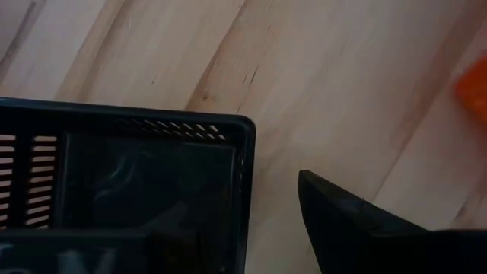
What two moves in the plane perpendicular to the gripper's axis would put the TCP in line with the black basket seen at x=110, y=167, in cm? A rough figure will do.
11cm left, then 2cm down
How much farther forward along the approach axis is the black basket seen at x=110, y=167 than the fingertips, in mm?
Around 59mm
